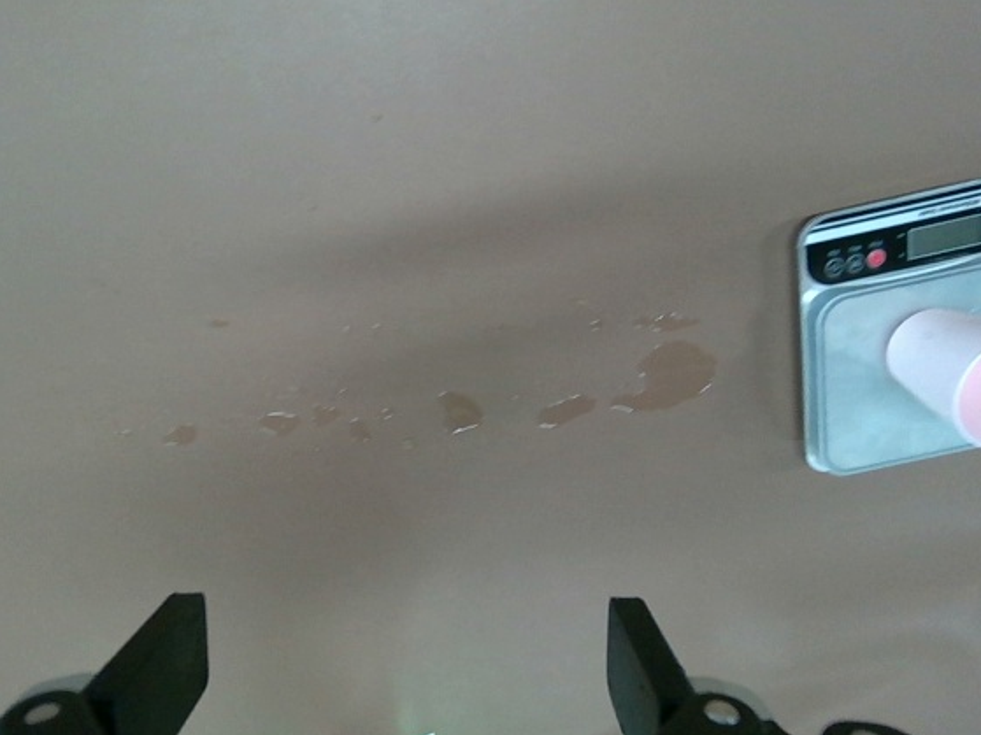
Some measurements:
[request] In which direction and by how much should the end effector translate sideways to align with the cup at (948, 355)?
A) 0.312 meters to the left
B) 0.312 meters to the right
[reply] B) 0.312 meters to the right
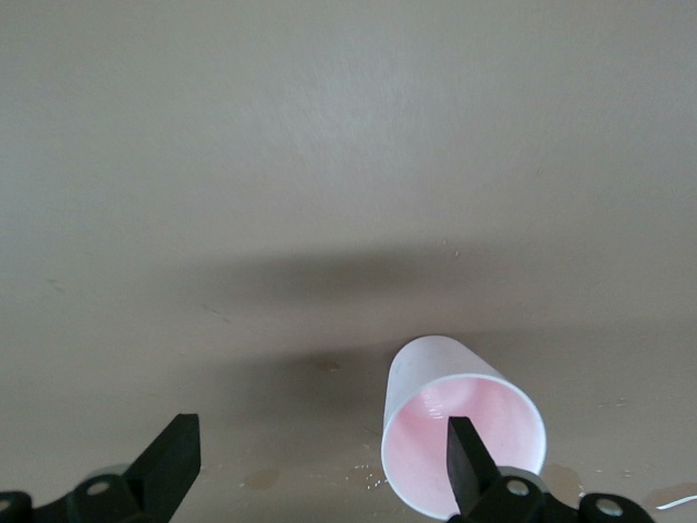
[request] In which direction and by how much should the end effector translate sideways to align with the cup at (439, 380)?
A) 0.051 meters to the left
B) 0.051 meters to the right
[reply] B) 0.051 meters to the right
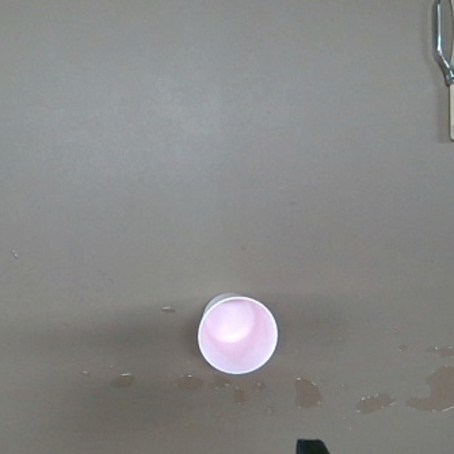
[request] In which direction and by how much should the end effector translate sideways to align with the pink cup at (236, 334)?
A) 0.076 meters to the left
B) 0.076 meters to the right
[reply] B) 0.076 meters to the right
